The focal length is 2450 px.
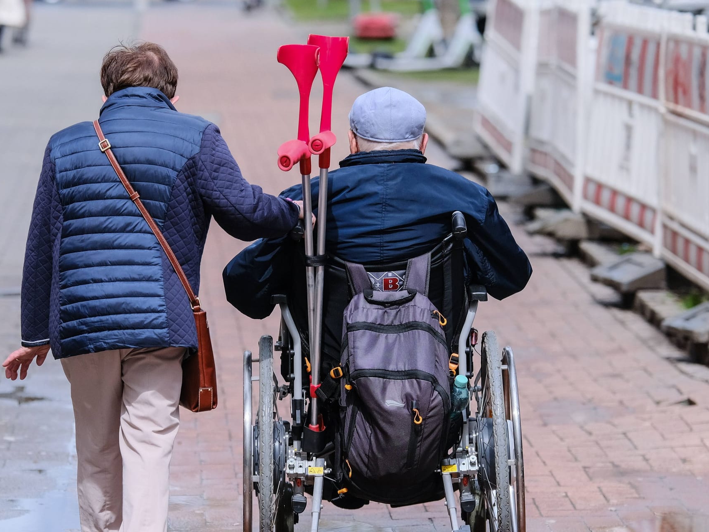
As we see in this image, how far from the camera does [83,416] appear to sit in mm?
7354

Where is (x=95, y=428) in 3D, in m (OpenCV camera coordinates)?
(-0.77, 0.49, 7.33)

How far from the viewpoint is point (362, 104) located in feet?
24.6

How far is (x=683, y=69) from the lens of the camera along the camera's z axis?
14909 millimetres

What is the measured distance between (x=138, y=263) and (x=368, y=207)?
84cm

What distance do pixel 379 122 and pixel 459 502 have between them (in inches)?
52.2

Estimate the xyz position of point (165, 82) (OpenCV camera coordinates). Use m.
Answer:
(-0.56, -0.55, 7.30)

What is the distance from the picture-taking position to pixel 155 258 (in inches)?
271

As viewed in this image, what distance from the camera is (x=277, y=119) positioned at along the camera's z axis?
3203cm

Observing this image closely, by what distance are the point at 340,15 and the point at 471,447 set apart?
202ft

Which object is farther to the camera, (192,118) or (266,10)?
(266,10)

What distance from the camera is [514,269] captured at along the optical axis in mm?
7700

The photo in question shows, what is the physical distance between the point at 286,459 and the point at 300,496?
0.42 feet

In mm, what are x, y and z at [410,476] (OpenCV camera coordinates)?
(162, 608, 7098)

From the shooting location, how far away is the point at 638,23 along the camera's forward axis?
1677 centimetres

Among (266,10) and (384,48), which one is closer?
(384,48)

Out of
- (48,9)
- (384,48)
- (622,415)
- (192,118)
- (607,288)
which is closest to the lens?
(192,118)

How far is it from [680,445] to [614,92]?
682 cm

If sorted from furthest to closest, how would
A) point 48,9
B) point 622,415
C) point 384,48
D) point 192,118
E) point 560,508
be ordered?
point 48,9, point 384,48, point 622,415, point 560,508, point 192,118

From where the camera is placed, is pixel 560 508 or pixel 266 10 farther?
pixel 266 10

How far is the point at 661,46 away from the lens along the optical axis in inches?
621

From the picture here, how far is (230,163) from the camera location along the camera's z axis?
7.10m

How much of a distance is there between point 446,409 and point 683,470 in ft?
11.6
